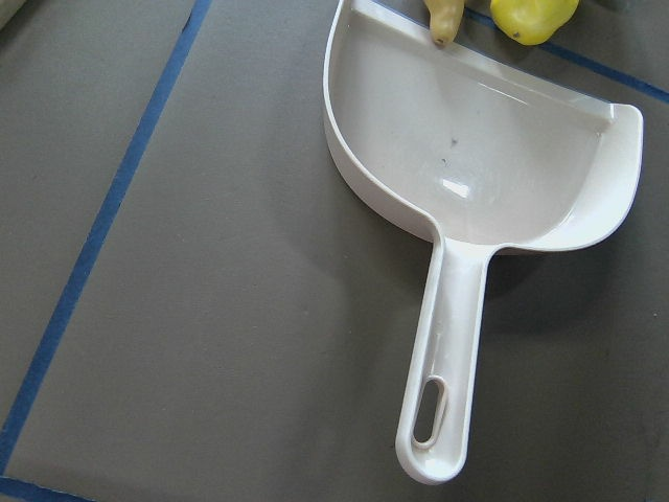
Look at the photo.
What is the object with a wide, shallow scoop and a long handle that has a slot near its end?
It is a dustpan.

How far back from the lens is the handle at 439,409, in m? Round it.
The z-distance from the camera to the handle at 439,409 is 0.24 meters.

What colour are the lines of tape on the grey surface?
Blue

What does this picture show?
A white dustpan lies on a grey surface marked with blue lines, with two yellowish objects partly visible at the top edge.

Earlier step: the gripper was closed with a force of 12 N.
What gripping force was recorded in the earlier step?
12 N

